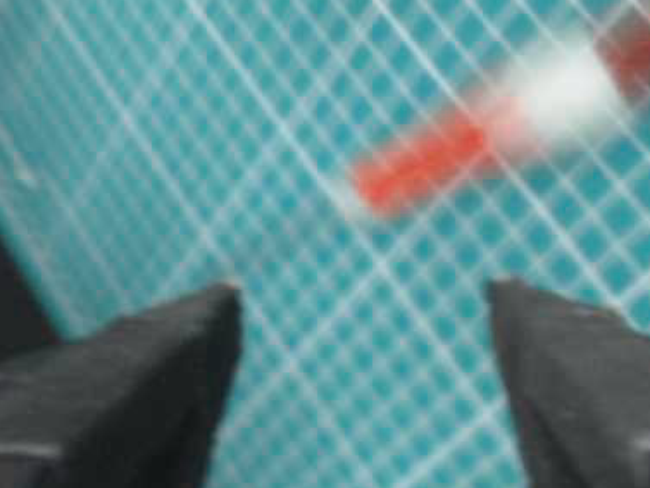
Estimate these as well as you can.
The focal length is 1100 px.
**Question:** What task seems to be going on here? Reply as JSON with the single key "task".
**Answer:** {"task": "moving the gripper near a red and white object, possibly to pick it up"}

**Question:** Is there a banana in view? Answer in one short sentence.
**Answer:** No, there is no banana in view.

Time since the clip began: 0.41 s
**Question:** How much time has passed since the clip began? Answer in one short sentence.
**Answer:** 0.41 s have passed since the clip began.

**Question:** What's the depth to pixel (481, 357) (centimeters)?
**Answer:** 28.5 centimetres

**Question:** Check whether pixel (376, 304) lies at a greater depth than pixel (40, 269). True or false?
**Answer:** false

**Question:** Pixel (76, 302) or pixel (287, 335): which one is nearer the camera?
**Answer:** pixel (287, 335)

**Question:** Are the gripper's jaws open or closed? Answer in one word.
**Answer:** Open

**Question:** depth from camera for the spot at (538, 107)
Answer in centimeters.
**Answer:** 25.7 centimetres

